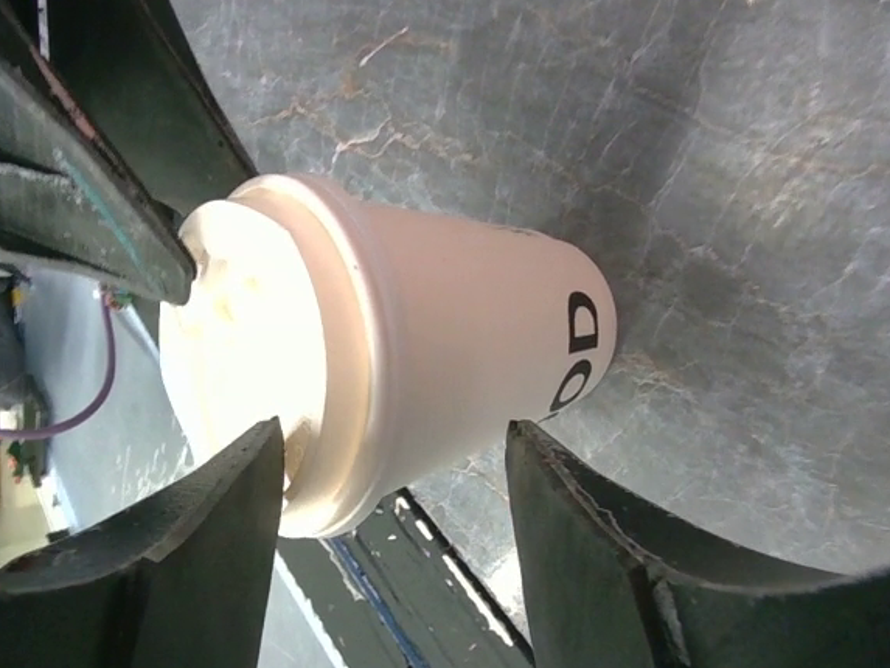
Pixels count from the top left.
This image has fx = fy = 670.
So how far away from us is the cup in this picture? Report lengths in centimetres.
about 14.2 cm
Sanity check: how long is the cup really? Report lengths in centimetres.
about 11.3 cm
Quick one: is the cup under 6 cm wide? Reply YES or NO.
NO
